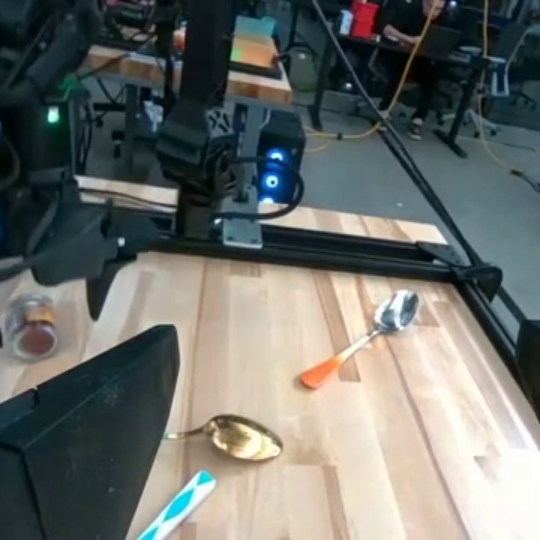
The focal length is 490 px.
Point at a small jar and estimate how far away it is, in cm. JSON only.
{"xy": [32, 324], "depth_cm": 42.4}
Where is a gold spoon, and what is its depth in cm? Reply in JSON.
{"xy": [242, 437], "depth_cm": 39.3}
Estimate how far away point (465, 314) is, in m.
0.641
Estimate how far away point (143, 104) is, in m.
2.638
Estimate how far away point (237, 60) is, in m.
1.574
